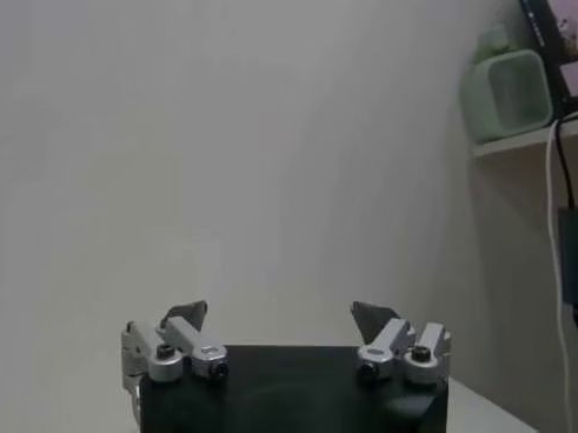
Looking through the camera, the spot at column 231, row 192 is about 59.3 cm away.
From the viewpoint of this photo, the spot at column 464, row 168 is 70.0 cm away.
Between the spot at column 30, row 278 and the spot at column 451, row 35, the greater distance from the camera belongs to the spot at column 451, row 35.
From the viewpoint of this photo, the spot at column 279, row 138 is 61.5 cm away.
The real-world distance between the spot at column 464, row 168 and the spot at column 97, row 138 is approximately 60.9 cm.
